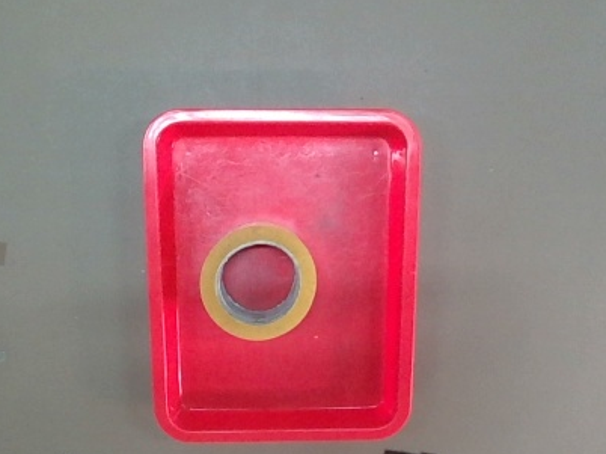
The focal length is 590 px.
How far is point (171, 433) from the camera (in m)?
0.60
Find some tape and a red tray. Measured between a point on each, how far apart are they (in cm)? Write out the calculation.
Tape: at (249, 325), depth ≈ 56.8 cm
Red tray: at (284, 211), depth ≈ 59.2 cm
Offset in the image plane ≈ 11.8 cm
Depth offset = 59.2 - 56.8 = 2.4 cm
Straight-line distance = √(offset in the image plane² + depth offset²) = √(11.8² + 2.4²) = 12.0 cm
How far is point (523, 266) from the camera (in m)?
0.61
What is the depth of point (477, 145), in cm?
58.4
